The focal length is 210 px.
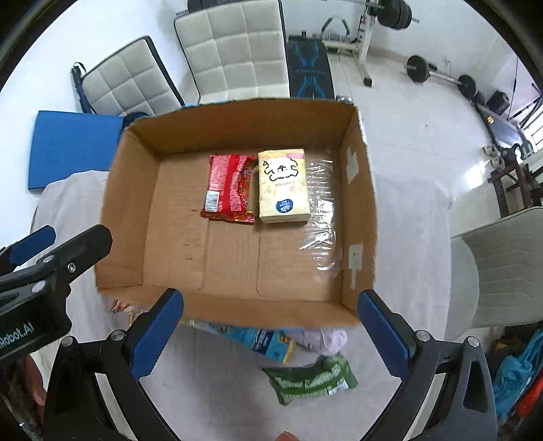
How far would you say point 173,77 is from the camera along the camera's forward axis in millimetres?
605

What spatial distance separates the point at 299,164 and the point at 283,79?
0.676 metres

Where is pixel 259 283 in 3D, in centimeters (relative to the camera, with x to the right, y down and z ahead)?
(-1.5, 7.1, 27.2)

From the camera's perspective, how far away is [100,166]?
56.8cm

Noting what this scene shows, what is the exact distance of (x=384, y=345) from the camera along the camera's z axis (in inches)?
2.78

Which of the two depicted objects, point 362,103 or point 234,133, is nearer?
point 234,133

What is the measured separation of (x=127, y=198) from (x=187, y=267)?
139mm

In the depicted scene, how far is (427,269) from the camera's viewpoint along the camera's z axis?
258mm

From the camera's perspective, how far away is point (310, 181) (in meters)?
0.293

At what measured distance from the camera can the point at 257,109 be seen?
228 mm

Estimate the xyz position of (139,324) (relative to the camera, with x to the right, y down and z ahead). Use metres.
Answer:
(-0.056, 0.040, 0.069)

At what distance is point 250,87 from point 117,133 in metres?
0.577

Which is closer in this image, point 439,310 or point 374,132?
point 439,310

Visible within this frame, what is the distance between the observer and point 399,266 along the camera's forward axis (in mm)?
264

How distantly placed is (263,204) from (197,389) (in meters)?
0.304

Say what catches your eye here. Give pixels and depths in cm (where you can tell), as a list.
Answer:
- open cardboard box (363, 204): 20.3 cm
- blue packet (261, 339): 25.4 cm
- yellow tissue pack (283, 185): 24.1 cm
- red snack packet (228, 193): 27.9 cm
- grey chair (502, 265)
- green packet (311, 378): 22.4 cm

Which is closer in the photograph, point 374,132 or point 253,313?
point 253,313

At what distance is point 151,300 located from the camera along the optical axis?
0.694ft
